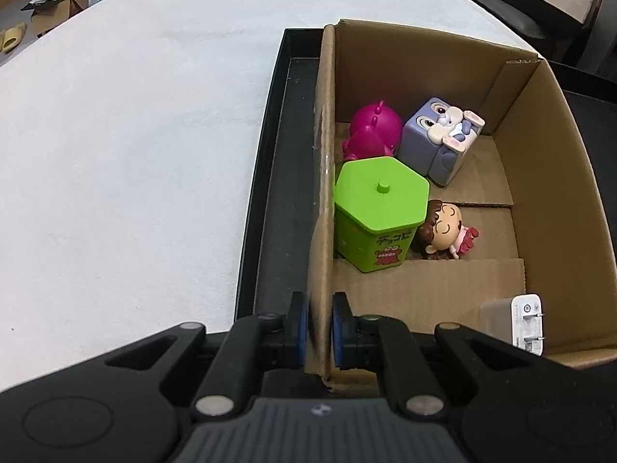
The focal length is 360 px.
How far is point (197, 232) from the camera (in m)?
0.246
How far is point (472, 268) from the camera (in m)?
0.222
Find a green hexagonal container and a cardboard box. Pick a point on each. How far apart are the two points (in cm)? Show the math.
Green hexagonal container: pixel (379, 213), depth: about 18.6 cm
Cardboard box: pixel (559, 163), depth: about 18.4 cm
Difference in the image plane: about 12.1 cm
Depth difference = 18.6 - 18.4 = 0.2 cm
Total distance = sqrt(difference in the image plane^2 + depth difference^2) = sqrt(12.1^2 + 0.2^2) = 12.1 cm
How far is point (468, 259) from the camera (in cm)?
22.8
